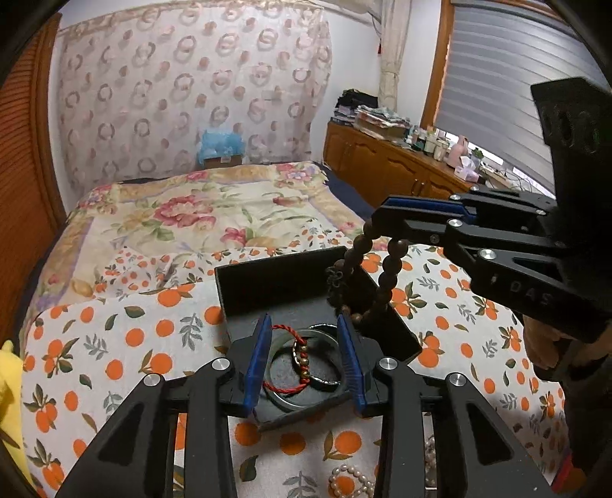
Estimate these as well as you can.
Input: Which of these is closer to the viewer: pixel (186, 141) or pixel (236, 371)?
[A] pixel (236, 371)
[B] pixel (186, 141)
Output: A
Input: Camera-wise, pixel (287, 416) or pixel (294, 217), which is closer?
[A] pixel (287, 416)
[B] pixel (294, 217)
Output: A
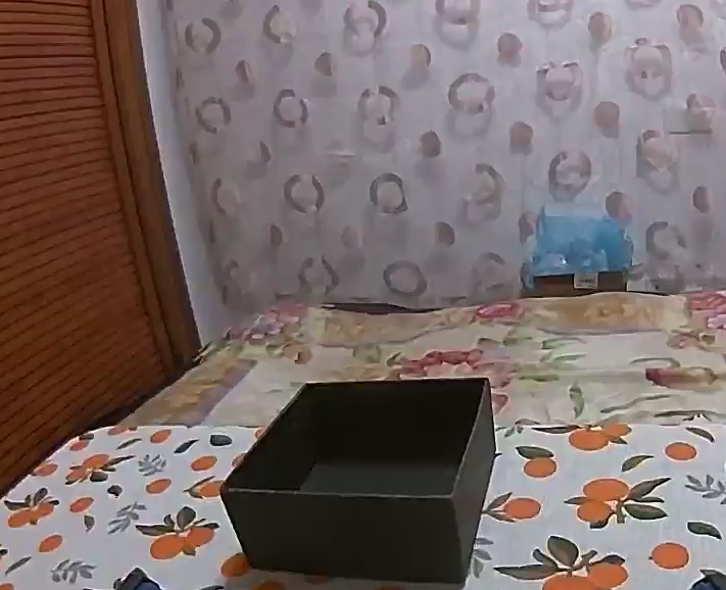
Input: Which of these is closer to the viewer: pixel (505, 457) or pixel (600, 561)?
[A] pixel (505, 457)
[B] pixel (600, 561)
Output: B
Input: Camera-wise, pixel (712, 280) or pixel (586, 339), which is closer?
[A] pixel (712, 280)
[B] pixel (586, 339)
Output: B
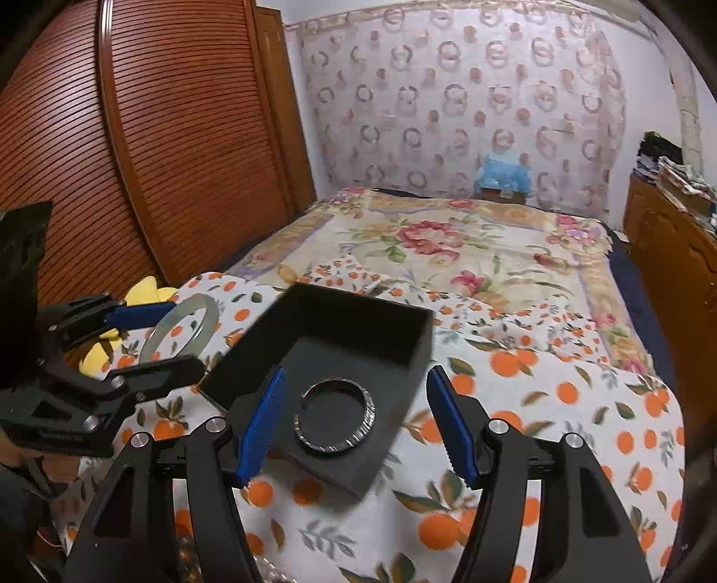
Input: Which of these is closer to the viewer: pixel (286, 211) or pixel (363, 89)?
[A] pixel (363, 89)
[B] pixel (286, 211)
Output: B
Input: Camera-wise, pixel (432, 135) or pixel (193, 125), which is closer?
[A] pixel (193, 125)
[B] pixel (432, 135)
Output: A
